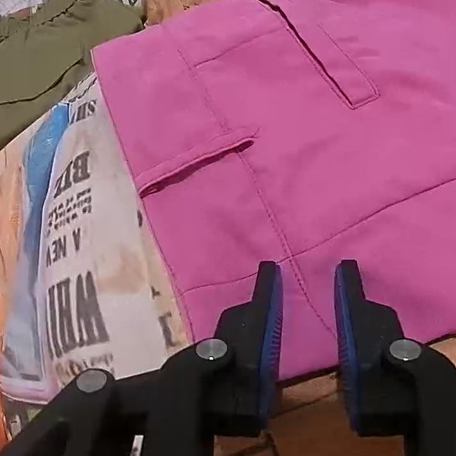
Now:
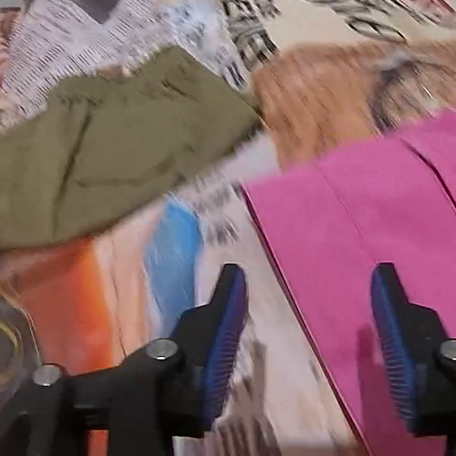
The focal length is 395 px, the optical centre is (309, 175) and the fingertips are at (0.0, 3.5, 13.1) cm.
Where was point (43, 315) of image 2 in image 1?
out of view
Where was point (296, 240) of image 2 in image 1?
[127, 86]
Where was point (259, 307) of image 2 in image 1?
[97, 162]
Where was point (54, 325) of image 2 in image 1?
out of view
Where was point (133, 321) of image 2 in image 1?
[9, 216]
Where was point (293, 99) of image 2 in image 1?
[172, 0]
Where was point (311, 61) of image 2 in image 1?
out of view
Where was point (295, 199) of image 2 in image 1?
[135, 53]
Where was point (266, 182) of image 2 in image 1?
[107, 43]
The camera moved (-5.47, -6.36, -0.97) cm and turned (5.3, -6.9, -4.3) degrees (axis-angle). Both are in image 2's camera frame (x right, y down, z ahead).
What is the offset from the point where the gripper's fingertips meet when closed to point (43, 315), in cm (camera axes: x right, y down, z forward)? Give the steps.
In image 1: out of view, so can't triangulate
Depth ≈ 23.4 cm
Right of the camera ≈ -20.0 cm
Down from the camera ≈ 10.6 cm
From the fingertips = (right, down, depth) - fingertips = (-20.0, 10.6, 23.4) - (0.0, 3.5, 13.1) = (-20.0, 7.1, 10.3) cm
Between the fingers? no
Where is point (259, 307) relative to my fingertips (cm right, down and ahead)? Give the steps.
In image 1: (97, 162)
Lens distortion: too large to triangulate
Depth ≈ 19.1 cm
Right of the camera ≈ -2.5 cm
Down from the camera ≈ 6.7 cm
From the fingertips = (right, down, depth) - fingertips = (-2.5, 6.7, 19.1) - (0.0, 3.5, 13.1) = (-2.5, 3.2, 6.0) cm
Between the fingers? no
